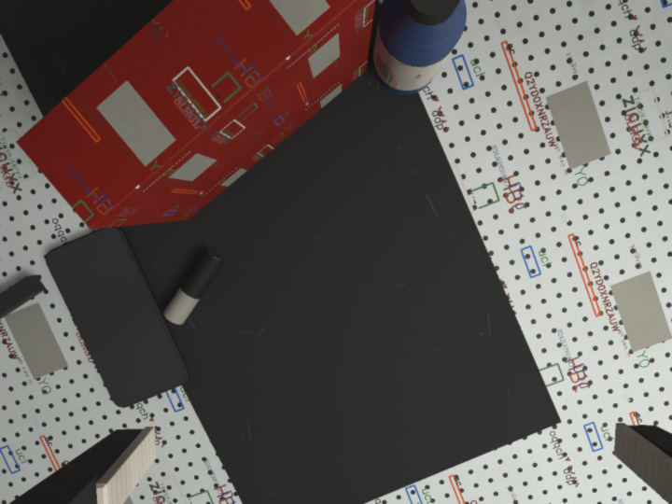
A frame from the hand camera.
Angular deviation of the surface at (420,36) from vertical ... 28 deg
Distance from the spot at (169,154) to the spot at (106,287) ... 20 centimeters
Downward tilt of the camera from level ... 84 deg
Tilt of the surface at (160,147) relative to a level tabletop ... 0 deg
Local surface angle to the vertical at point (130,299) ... 90 deg
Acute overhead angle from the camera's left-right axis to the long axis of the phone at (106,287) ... 67 deg
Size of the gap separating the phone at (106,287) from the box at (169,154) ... 5 centimeters
